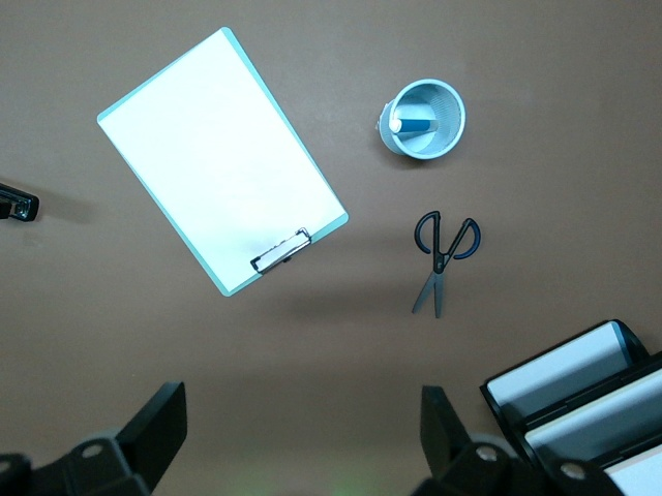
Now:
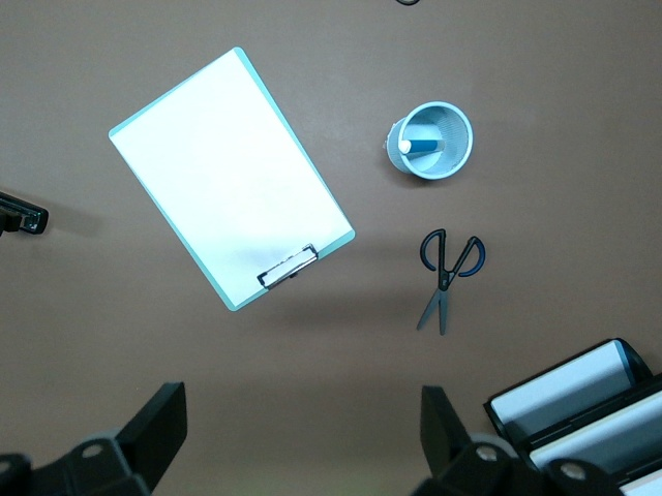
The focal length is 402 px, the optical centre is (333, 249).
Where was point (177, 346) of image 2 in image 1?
[172, 332]
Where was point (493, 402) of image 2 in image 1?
[490, 385]
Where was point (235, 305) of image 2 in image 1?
[229, 290]
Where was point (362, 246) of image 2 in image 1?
[356, 229]
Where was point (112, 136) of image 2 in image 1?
[100, 121]
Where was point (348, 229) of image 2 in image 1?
[341, 213]
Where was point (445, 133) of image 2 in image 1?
[438, 113]
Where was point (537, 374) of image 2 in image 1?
[534, 356]
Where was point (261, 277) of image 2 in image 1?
[254, 262]
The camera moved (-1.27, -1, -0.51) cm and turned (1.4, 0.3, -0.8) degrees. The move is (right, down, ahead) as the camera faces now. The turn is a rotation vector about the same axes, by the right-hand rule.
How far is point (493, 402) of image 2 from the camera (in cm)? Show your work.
Same point in image 1: (490, 385)
Lens distortion: small
With the camera's turn undone = (490, 385) rotated by (-1.4, -0.3, 0.8) degrees = (487, 398)
Disparity in x = 487 − 493 = -6 px, too small to triangulate
Depth ≈ 62.5 cm
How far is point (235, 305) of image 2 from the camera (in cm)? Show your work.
Same point in image 1: (229, 290)
Lens distortion: small
With the camera's turn undone = (229, 290) rotated by (-1.4, -0.3, 0.8) degrees = (226, 299)
Disparity in x = 226 − 235 = -9 px, too small to triangulate
Depth ≈ 60.2 cm
